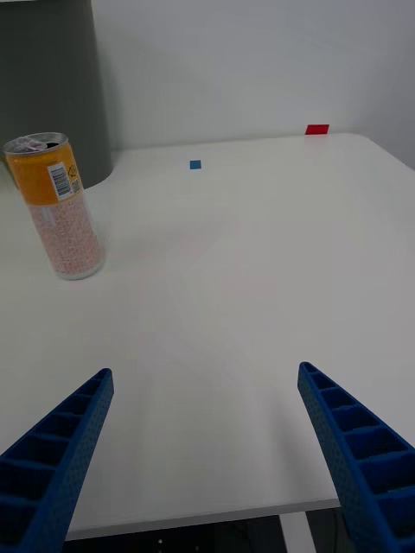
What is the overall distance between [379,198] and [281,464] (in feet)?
1.263

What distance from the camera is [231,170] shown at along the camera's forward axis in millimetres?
550

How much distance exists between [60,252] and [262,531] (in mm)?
275

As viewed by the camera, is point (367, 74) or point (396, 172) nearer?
point (396, 172)

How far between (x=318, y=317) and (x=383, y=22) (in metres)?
0.563

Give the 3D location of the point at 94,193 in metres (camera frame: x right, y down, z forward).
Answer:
(-0.165, -0.130, 0.511)

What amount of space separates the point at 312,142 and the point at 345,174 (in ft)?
0.505

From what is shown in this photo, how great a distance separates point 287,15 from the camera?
1.768 ft

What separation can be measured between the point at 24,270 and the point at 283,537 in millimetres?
336

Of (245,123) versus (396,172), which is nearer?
(396,172)

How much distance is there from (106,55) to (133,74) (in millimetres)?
49

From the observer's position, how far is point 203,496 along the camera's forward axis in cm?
19.1

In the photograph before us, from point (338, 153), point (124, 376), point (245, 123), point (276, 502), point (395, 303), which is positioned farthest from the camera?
point (245, 123)

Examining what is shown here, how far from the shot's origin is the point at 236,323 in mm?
292

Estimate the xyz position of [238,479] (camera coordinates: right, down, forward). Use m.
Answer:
(0.020, 0.117, 0.197)

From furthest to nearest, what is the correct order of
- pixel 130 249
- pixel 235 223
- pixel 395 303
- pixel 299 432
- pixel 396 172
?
pixel 396 172, pixel 235 223, pixel 130 249, pixel 395 303, pixel 299 432

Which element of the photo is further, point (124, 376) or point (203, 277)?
point (203, 277)

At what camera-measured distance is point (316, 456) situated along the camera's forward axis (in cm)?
20.5

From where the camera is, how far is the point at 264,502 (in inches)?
7.36

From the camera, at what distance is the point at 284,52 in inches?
22.53

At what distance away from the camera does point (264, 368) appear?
25.6 centimetres

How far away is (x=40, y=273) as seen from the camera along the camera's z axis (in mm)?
362

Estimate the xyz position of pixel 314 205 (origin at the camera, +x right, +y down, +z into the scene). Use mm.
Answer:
(146, -97, 448)
